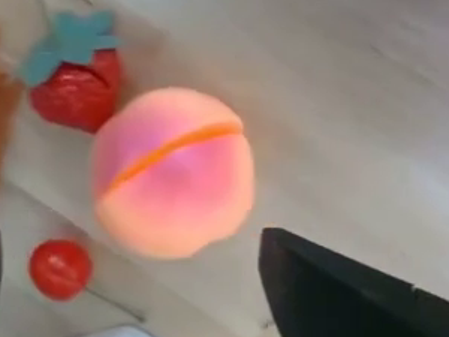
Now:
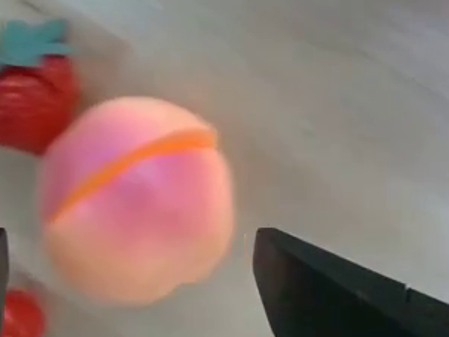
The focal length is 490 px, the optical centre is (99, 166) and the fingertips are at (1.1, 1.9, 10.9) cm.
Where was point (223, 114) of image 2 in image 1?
[249, 100]
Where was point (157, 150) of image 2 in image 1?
[193, 140]
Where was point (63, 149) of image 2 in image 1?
[113, 132]
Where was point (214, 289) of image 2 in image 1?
[237, 246]
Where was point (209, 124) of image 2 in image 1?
[236, 113]
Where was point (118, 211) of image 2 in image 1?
[159, 190]
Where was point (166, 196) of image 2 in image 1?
[199, 178]
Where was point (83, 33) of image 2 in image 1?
[128, 25]
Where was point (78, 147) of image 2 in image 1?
[126, 133]
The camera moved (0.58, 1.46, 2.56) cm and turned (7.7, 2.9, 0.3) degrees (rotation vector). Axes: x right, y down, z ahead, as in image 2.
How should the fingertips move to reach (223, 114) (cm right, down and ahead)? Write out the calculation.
In image 1: (249, 100)
Lens distortion: small
Corrected for the turn = (249, 100) rotated by (-7.7, -2.9, -0.3) degrees = (221, 166)
Shift in y = 166 - 114 = 52 px
Pixels from centre = 166 - 166 = 0 px
Depth = (focal length * move down - pixels from centre * move ahead) / shift = (490 * 1.46 - 0 * 2.56) / 52 = (715.4 - 0) / 52 = 715.4 / 52 = 13.8 cm
Right of the camera = (x - centre x) * depth / focal length = (223 - 99) * 13.8 / 490 = 3.5 cm
Down from the camera = (y - centre y) * depth / focal length = (114 - 166) * 13.8 / 490 = -1.5 cm
Offset = (right, down, depth) - fingertips = (3.5, -1.5, 13.8) - (1.1, 1.9, 10.9) = (2.4, -3.4, 2.9) cm
Between the fingers? no
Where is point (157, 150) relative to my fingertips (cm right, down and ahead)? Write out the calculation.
In image 1: (193, 140)
Lens distortion: small
Corrected for the turn = (193, 140) rotated by (-7.7, -2.9, -0.3) degrees = (168, 205)
Shift in y = 205 - 150 = 55 px
Pixels from centre = 205 - 166 = 39 px
Depth = (focal length * move down - pixels from centre * move ahead) / shift = (490 * 1.46 - 39 * 2.56) / 55 = (715.4 - 99.84) / 55 = 615.56 / 55 = 11.2 cm
Right of the camera = (x - centre x) * depth / focal length = (157 - 99) * 11.2 / 490 = 1.3 cm
Down from the camera = (y - centre y) * depth / focal length = (150 - 166) * 11.2 / 490 = -0.4 cm
Offset = (right, down, depth) - fingertips = (1.3, -0.4, 11.2) - (1.1, 1.9, 10.9) = (0.2, -2.3, 0.3) cm
Between the fingers? no
